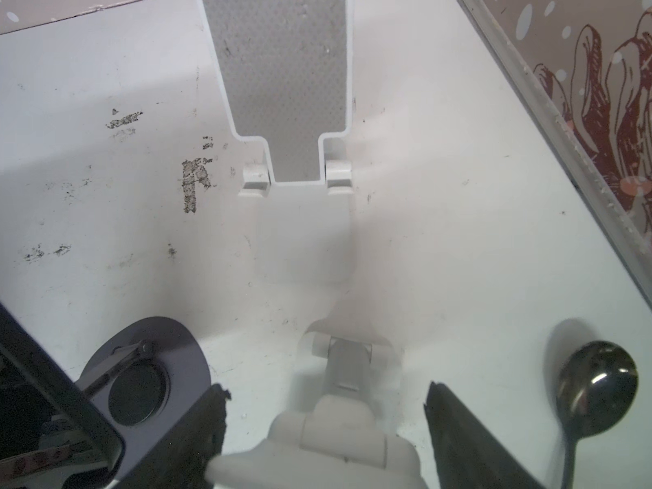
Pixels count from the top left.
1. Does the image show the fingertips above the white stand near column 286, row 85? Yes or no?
No.
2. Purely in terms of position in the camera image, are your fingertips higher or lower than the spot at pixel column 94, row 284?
In the camera image, the fingertips appear lower than the spot at pixel column 94, row 284.
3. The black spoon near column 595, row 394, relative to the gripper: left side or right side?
To bring the tool in line with the black spoon near column 595, row 394, nudge it right.
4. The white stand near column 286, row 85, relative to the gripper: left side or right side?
To bring the tool in line with the white stand near column 286, row 85, nudge it left.
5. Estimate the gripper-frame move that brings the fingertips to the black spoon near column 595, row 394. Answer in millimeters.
The hand-frame displacement from the fingertips to the black spoon near column 595, row 394 is 152 millimeters right, 55 millimeters down and 38 millimeters forward.
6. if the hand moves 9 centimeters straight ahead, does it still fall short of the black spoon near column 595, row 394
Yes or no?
No
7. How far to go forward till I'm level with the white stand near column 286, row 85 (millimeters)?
Measured along the approach axis, the fingertips are short of the white stand near column 286, row 85 by 90 millimeters.
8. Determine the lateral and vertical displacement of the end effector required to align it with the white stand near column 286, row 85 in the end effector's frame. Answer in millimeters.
The alignment correction needed for the white stand near column 286, row 85 in the tool frame is 19 millimeters left and 90 millimeters up.
